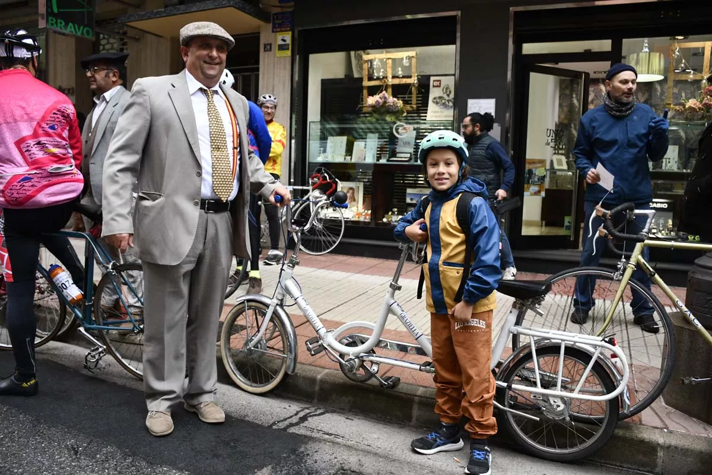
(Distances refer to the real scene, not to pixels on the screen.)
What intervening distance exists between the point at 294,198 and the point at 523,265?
12.3ft

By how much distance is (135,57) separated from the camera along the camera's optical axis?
11492mm

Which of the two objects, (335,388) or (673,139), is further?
(673,139)

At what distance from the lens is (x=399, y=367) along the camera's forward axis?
3.94m

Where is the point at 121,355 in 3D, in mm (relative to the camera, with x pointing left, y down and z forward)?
(1710, 863, 4344)

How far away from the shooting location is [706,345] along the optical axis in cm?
333

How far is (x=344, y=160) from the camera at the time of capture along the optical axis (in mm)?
9727

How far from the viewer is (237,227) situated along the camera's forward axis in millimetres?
3646

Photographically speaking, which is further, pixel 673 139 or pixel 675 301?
pixel 673 139

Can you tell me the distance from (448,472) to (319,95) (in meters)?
7.70

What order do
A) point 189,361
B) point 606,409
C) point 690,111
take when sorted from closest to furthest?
1. point 606,409
2. point 189,361
3. point 690,111

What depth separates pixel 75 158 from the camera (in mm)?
4074

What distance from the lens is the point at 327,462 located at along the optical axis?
3.10 meters

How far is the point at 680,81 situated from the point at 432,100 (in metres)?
3.33

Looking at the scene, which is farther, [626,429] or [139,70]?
[139,70]

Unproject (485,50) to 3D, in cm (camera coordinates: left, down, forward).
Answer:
(-174, -251, 803)

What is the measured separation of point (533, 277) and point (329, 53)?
4.83m

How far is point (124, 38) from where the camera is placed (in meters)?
11.2

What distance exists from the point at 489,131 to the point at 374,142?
2550 mm

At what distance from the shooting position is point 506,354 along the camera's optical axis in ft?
14.0

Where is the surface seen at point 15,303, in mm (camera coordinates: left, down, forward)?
(2190, 422, 3836)

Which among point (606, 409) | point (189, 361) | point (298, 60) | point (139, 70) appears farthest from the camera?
point (139, 70)

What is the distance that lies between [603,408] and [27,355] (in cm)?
348
